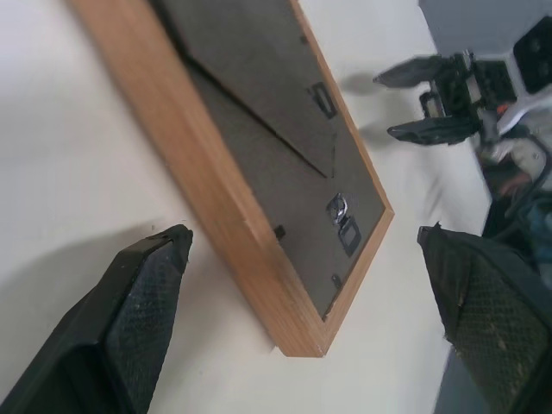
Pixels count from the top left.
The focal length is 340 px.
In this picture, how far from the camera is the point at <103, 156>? 10.4 centimeters
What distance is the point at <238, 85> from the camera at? 12.2 centimeters
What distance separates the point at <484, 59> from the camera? 26.0 centimeters
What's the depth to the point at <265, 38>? 14.6 centimeters
